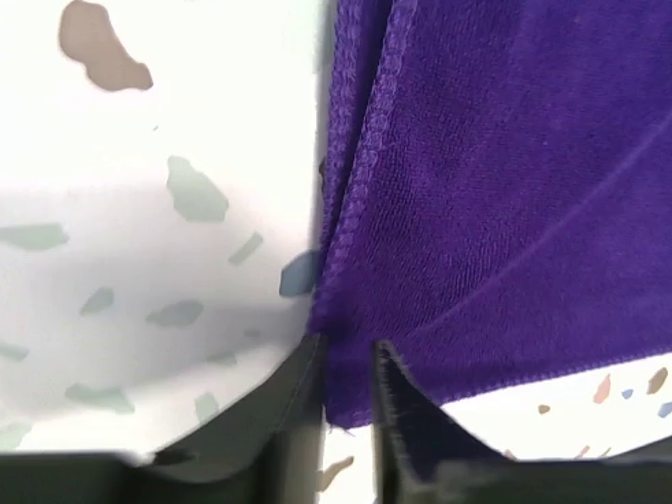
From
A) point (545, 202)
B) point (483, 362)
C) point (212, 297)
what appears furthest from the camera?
point (483, 362)

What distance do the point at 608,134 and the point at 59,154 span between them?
152 mm

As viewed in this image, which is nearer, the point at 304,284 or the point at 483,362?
the point at 304,284

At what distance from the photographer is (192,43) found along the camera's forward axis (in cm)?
11.5

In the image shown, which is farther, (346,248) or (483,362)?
(483,362)

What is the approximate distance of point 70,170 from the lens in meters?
0.118

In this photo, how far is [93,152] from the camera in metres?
0.118

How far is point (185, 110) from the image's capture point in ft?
0.395

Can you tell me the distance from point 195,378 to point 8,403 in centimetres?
4.5

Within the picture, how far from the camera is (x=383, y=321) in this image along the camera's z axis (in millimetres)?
163

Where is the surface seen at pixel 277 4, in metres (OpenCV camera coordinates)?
(-0.013, -0.053, 0.117)

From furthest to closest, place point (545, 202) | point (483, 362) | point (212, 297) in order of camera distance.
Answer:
point (483, 362) → point (545, 202) → point (212, 297)

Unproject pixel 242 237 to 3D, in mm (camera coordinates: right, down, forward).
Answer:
(-24, -4, 139)

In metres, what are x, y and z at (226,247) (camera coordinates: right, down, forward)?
(-0.028, -0.001, 0.139)

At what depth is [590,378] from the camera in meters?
0.232

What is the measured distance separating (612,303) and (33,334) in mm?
198

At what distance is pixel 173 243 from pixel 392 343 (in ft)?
0.244

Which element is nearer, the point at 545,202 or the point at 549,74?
the point at 549,74

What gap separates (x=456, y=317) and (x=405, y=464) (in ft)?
0.368

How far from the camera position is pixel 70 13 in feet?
0.345

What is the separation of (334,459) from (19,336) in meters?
0.111

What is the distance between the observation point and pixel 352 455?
19.4 cm

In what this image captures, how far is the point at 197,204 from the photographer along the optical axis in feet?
0.430
